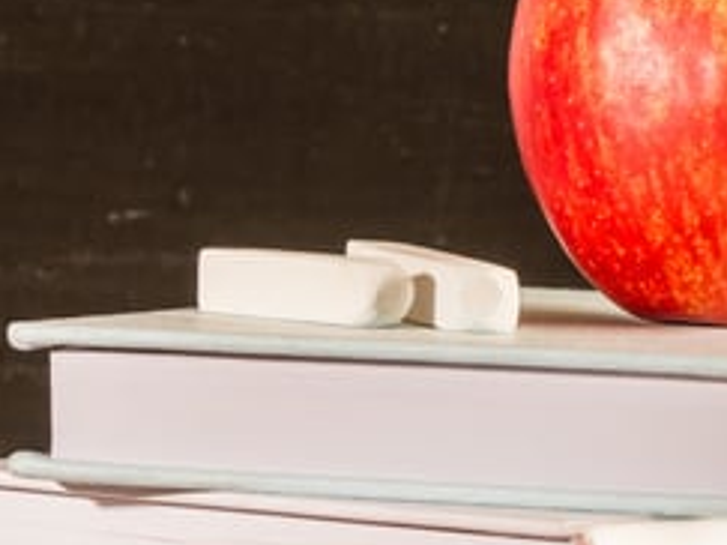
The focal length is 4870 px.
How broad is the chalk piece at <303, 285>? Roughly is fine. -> The width of the chalk piece at <303, 285> is 1 cm.
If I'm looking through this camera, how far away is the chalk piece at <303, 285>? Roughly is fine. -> From where the picture was taken, the chalk piece at <303, 285> is about 76 cm away.
